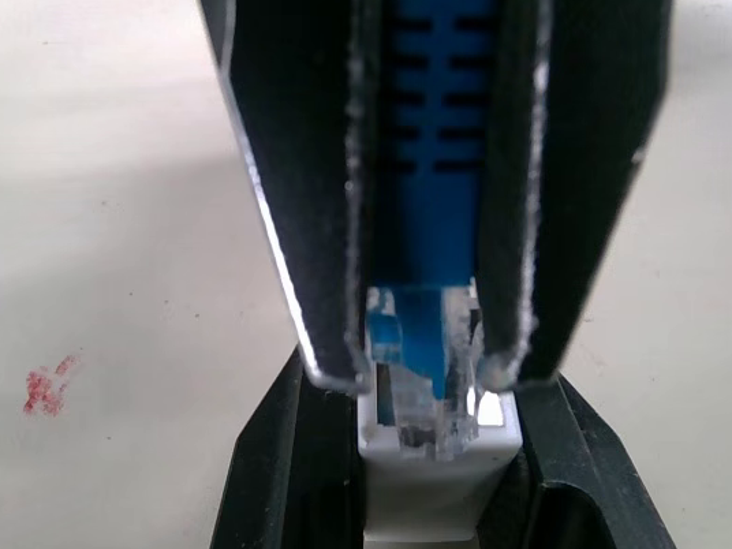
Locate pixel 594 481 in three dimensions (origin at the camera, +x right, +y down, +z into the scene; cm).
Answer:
(2.6, 2.4, 6.1)

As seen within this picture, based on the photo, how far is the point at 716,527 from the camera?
0.09 meters

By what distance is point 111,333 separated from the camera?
116 mm

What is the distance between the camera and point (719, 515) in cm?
8.7

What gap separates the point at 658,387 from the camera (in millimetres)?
101

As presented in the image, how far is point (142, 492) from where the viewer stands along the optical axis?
93mm

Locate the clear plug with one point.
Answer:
(421, 378)

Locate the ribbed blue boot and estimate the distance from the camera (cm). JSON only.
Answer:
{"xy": [434, 130], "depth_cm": 5.1}

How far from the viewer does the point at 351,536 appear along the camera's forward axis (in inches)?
2.50

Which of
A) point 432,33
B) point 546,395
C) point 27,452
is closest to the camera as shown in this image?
point 432,33

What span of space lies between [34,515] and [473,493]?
0.248 ft

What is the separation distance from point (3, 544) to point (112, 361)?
0.121 feet

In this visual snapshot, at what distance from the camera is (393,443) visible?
0.06 meters

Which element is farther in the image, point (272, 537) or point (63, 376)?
point (63, 376)

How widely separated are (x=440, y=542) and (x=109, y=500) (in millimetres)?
57

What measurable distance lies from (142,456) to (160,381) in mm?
16

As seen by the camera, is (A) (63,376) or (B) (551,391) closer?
(B) (551,391)

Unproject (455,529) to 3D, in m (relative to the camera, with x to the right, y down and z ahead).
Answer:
(0.013, 0.037, 0.077)

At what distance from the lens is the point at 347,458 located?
62mm

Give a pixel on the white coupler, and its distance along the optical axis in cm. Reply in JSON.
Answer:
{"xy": [443, 475], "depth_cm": 6.6}
